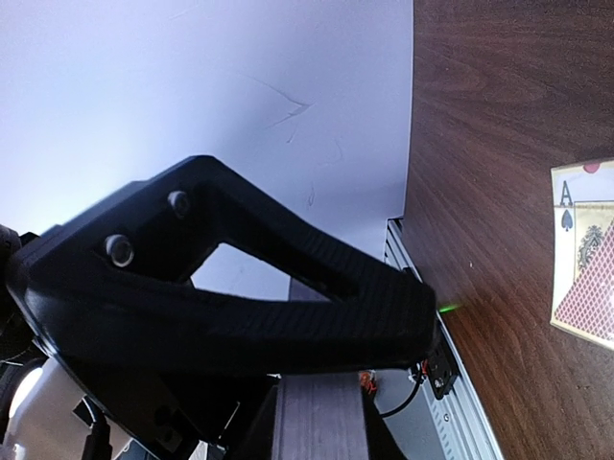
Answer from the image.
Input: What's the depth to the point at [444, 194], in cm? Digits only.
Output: 34.4
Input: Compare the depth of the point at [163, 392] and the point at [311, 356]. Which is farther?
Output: point at [163, 392]
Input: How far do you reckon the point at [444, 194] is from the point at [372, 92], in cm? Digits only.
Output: 19.7
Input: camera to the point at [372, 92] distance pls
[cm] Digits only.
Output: 44.2
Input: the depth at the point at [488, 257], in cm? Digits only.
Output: 25.8
